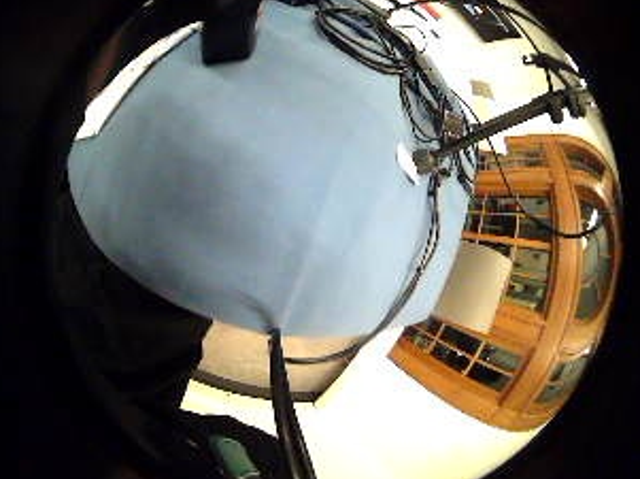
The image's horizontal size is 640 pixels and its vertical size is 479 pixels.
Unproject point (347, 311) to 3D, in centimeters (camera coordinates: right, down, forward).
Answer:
(2.7, 7.5, 15.6)

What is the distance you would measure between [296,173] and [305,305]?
108 mm

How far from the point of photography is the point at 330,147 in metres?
0.12

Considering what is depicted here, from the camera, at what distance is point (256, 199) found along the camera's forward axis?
106mm

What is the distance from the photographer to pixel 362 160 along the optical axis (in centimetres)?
13.5

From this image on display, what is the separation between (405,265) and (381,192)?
9.7 centimetres

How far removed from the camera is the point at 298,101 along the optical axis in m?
0.10

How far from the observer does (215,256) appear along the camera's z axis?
100 mm

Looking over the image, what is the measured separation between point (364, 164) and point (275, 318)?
0.15 metres

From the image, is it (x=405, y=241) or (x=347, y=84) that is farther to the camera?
(x=405, y=241)

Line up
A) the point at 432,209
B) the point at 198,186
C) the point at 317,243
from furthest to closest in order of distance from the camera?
1. the point at 432,209
2. the point at 317,243
3. the point at 198,186

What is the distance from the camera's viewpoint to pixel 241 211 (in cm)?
10.3

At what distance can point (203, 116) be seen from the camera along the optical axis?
0.257 ft

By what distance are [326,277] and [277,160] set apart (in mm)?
102

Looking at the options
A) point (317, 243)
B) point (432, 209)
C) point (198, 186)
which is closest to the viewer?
point (198, 186)

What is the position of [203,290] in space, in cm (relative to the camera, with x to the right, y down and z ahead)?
(-8.3, 3.7, 9.7)

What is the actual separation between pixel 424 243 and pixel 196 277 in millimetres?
253

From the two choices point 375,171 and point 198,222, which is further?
point 375,171

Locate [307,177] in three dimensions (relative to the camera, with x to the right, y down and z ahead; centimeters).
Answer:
(-1.0, -4.7, 11.7)

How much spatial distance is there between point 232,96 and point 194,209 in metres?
0.09

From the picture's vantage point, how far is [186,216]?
3.49 inches

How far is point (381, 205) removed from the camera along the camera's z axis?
0.15m

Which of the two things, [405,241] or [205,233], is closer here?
[205,233]
